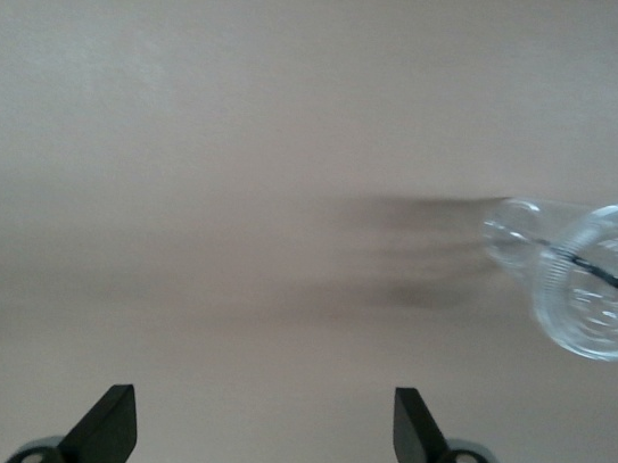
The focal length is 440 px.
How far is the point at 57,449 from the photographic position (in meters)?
0.109

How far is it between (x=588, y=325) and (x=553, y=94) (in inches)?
8.05

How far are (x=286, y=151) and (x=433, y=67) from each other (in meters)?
0.141

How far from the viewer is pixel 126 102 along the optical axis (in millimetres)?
373

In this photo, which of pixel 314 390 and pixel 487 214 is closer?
pixel 487 214

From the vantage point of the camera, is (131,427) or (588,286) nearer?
(131,427)

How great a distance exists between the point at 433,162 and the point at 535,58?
11.6 cm

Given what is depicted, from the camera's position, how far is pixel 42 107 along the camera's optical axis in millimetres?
373

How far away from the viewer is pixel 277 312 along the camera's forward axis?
0.416m

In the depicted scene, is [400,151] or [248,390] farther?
[248,390]

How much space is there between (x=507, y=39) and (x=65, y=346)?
1.599 feet

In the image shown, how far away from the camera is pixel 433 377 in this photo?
43.2 centimetres

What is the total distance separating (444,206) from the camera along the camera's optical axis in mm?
395

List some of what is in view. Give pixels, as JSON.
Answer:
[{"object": "clear cup", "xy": [592, 278]}]

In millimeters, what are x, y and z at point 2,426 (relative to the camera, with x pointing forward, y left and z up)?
(441, 317, -201)

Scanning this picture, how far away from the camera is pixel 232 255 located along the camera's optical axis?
0.403 m

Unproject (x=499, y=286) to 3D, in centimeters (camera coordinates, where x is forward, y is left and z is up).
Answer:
(41.2, -17.7, -5.1)

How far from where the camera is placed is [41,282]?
1.336ft
